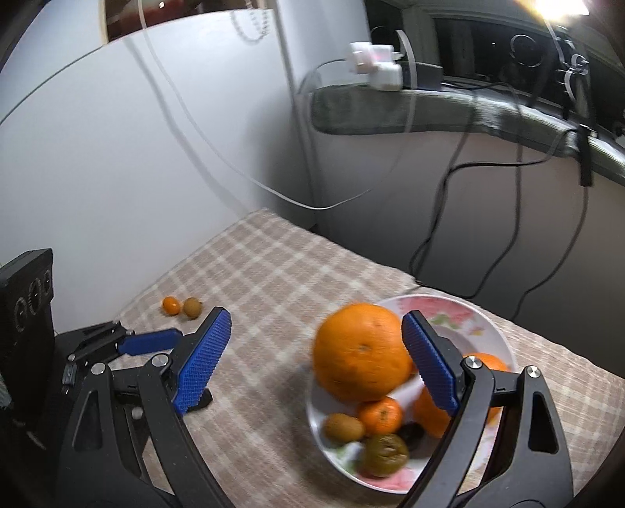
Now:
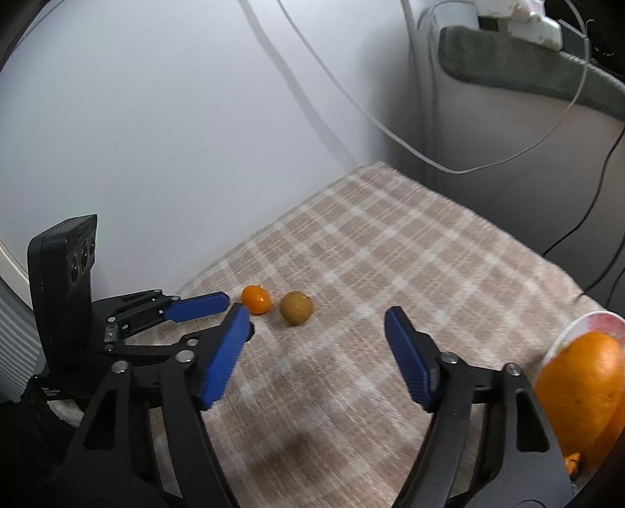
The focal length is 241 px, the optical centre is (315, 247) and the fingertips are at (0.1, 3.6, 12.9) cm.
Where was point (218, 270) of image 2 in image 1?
[151, 290]
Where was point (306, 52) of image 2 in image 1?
[200, 137]
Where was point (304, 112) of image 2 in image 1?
[201, 179]
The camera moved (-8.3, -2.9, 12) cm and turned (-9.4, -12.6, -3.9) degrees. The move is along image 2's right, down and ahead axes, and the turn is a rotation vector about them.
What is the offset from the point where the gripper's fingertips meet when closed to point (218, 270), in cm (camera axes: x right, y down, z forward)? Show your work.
Same point in image 1: (151, 290)
Lens distortion: too large to triangulate
Estimated depth: about 25.9 cm
Right of the camera: about -11.1 cm
Down from the camera: about 2.7 cm
From the fingertips = (right, down, depth) - fingertips = (-11.1, 2.7, 25.9) - (0.1, 3.6, 12.9) = (-11.2, -0.9, 13.0) cm
Between the fingers? no
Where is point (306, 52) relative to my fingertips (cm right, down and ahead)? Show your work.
Same point in image 1: (200, 137)
Lens distortion: too large to triangulate
Estimated depth: about 20.0 cm
Right of the camera: about -0.9 cm
Down from the camera: about -21.3 cm
From the fingertips = (right, down, depth) - fingertips = (-0.9, -21.3, 20.0) - (0.1, 3.6, 12.9) = (-1.0, -24.9, 7.1) cm
Between the fingers? no
